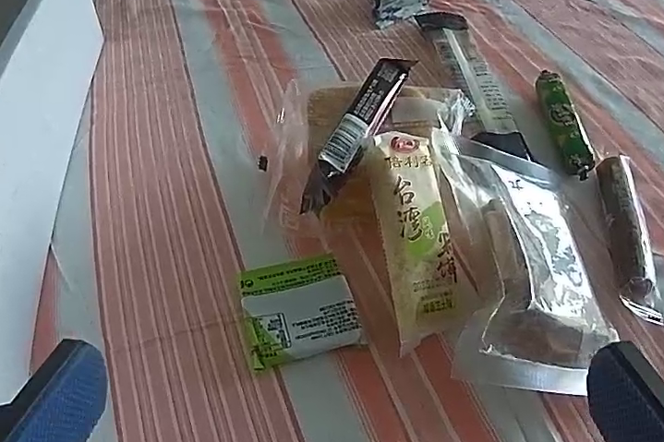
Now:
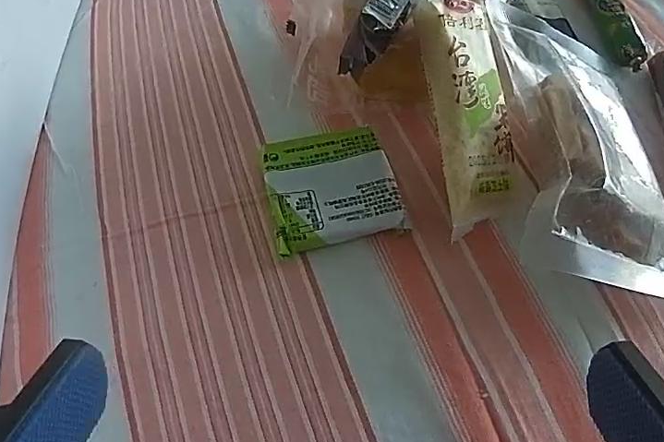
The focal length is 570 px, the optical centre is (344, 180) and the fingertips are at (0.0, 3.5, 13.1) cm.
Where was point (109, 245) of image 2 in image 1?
[112, 359]
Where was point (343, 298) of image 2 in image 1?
[308, 405]
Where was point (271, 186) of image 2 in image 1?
[247, 309]
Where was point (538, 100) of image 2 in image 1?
[480, 224]
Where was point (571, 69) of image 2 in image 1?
[511, 194]
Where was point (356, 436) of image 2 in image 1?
out of view
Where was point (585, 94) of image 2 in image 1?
[521, 218]
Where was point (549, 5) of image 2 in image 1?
[504, 118]
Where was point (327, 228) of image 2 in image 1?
[294, 346]
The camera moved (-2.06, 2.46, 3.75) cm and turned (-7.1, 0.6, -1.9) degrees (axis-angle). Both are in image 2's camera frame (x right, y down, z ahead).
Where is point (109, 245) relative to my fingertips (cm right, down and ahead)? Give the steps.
Same point in image 1: (112, 359)
Lens distortion: too large to triangulate
Depth ~ 23.0 cm
Right of the camera ~ -10.1 cm
Down from the camera ~ 2.8 cm
Offset = (right, down, depth) - fingertips = (-10.1, 2.8, 23.0) - (0.0, 3.5, 13.1) = (-10.1, -0.7, 9.9) cm
Would the fingertips close on that exact spot? no
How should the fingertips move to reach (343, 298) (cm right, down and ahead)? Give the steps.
Same point in image 1: (308, 405)
Lens distortion: small
Corrected for the turn = (308, 405) rotated by (7.1, -0.6, 1.9) degrees = (298, 326)
Disparity in x = 298 - 343 = -45 px
Pixels from centre = 298 - 344 = -46 px
Depth = (focal length * move right - pixels from centre * move ahead) / disparity = (570 * (-2.06) - (-46) * 3.75) / (-45) = (-1174.2 - (-172.5)) / (-45) = -1001.7 / (-45) = 22.3 cm
Right of the camera = (x - centre x) * depth / focal length = (343 - 344) * 22.3 / 570 = 0.0 cm
Down from the camera = (y - centre y) * depth / focal length = (298 - 180) * 22.3 / 570 = 4.6 cm
Offset = (right, down, depth) - fingertips = (0.0, 4.6, 22.3) - (0.0, 3.5, 13.1) = (0.0, 1.1, 9.2) cm
Would the fingertips close on that exact spot? no
